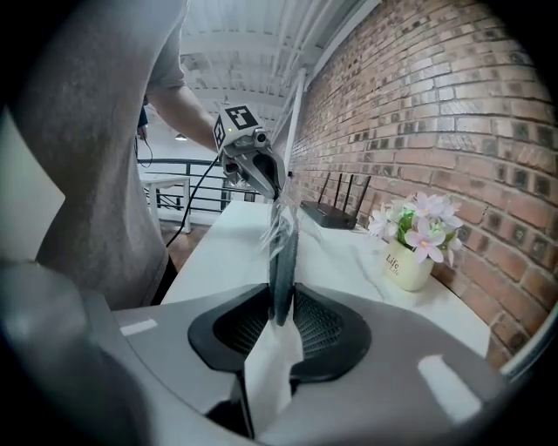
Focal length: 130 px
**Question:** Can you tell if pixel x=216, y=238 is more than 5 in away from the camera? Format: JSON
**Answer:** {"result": true}

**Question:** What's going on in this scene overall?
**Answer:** A person stands at a white table next to a brick wall, with a hand-held gripper marked with black-and-white square patterns reaching toward the middle of the view. Another gripper's dark jaws are in the foreground, and some clear, crinkly material is visible between the two. Farther along the table are a black device with antennas and a pot of artificial-looking flowers.

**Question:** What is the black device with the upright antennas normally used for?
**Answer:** Providing a Wi-Fi internet connection

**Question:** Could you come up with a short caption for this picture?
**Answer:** Grippers at work beside a brick wall

